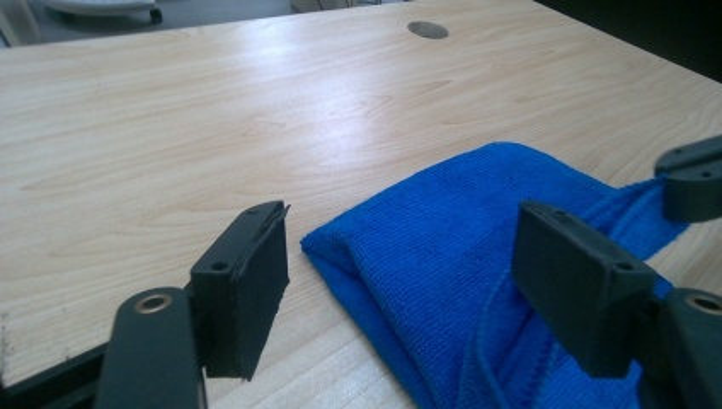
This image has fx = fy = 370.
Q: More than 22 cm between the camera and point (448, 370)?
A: no
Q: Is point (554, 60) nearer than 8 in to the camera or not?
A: no
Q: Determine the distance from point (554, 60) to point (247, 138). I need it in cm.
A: around 35.6 cm
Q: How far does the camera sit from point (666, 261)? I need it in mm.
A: around 225 mm
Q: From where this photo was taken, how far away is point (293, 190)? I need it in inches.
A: around 9.0 in
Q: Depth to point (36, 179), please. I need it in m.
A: around 0.210 m
